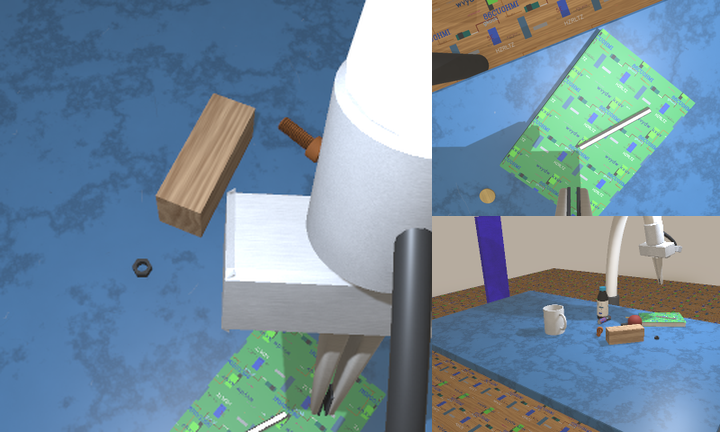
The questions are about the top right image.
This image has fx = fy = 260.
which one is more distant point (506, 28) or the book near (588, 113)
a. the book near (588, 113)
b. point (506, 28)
b
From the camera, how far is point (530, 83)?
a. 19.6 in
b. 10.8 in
b
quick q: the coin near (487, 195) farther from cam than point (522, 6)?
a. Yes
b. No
b
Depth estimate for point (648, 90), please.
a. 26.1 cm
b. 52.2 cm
a
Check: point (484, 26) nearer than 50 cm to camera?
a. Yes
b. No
b
